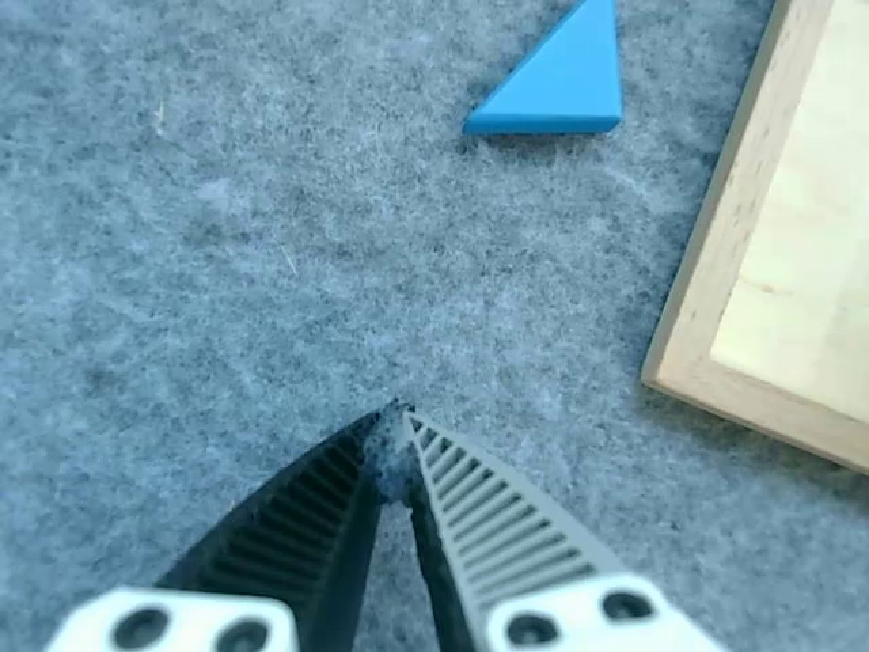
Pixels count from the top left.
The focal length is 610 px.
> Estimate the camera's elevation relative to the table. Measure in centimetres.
13.2
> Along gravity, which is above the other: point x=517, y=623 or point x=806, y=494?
point x=517, y=623
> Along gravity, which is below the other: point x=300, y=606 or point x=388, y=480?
point x=388, y=480
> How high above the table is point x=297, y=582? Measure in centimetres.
4.3
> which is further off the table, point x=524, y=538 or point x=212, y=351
point x=524, y=538
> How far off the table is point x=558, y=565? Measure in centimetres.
4.8
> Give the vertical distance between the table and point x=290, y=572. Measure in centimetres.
4.2
